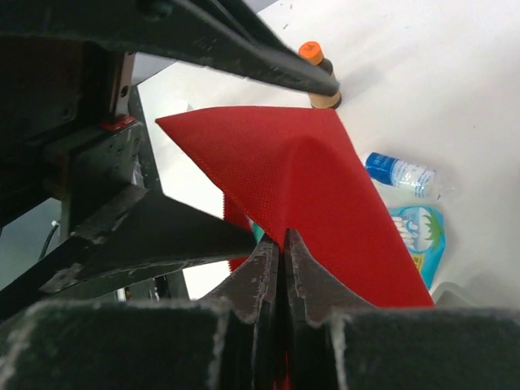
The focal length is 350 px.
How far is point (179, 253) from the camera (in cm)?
16.4
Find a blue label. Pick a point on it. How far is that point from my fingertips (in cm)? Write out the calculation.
Where the fingertips would meet: at (281, 235), depth ≈ 14.9 cm
Blue label: at (379, 164), depth ≈ 40.1 cm
Forward = object depth - fingertip depth = 40.1 - 14.9 = 25.2 cm
Right of the fingertips ≈ 11.0 cm
Down from the fingertips ≈ -5.2 cm
Total distance = √(forward² + right² + down²) = √(25.2² + 11.0² + (-5.2)²) = 28.0 cm
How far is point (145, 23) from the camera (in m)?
0.09
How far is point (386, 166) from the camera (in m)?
0.40
